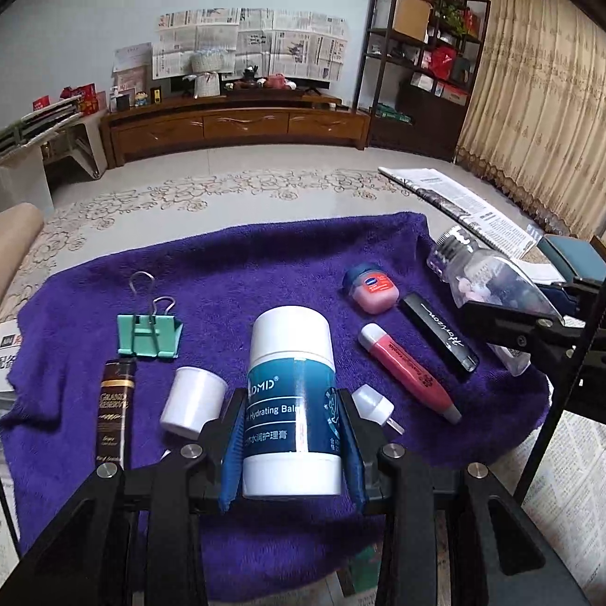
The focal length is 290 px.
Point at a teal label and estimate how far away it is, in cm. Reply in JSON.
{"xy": [291, 407], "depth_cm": 9.0}
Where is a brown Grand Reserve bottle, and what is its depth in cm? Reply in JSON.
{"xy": [118, 382], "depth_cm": 14.7}
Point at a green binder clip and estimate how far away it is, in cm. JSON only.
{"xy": [154, 335], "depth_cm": 16.5}
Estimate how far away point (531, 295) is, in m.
0.104
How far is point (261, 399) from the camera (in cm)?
9.4
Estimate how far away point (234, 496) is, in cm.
7.3
